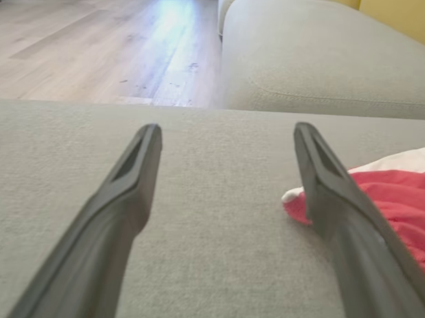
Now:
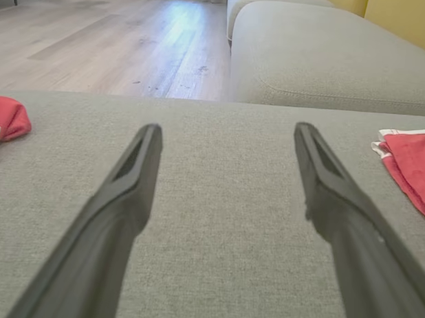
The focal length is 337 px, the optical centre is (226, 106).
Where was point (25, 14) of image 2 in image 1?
[9, 11]
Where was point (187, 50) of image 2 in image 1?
[177, 46]
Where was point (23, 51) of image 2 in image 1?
[5, 50]
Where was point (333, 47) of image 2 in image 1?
[329, 43]
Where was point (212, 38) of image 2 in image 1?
[204, 33]
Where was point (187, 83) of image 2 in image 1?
[177, 81]
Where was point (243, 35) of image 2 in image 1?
[233, 31]
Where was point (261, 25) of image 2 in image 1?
[252, 20]
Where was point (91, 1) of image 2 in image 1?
out of view
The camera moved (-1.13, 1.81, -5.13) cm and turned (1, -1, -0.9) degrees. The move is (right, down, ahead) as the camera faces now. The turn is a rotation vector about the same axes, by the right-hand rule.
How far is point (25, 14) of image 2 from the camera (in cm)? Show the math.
In image 1: (9, 11)
Lens distortion: small
With the camera's turn undone = (9, 11) rotated by (-1, 1, 0.9) degrees = (20, 15)
Disparity in x = 20 - 25 = -5 px, too small to triangulate
Depth by eye ≈ 240.8 cm
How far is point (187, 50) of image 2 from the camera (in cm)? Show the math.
In image 1: (177, 46)
Lens distortion: small
With the camera's turn undone = (177, 46) rotated by (-1, 1, 0.9) degrees = (184, 51)
Disparity in x = 184 - 187 = -3 px, too small to triangulate
Depth by eye ≈ 196.3 cm
